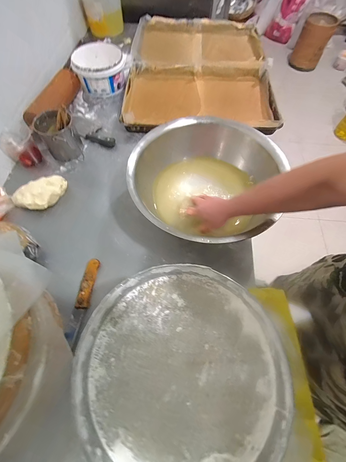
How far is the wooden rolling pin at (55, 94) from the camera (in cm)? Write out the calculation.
Opposite edges: (74, 73), (28, 127)
Real span: about 27.1 cm
Span in the image = sqrt((74 - 28)^2 + (127 - 73)^2) = 71 px
Focal length: about 220 px
Depth = focal length * real span / span in the image = 220 * 27.1 / 71 = 84.0 cm
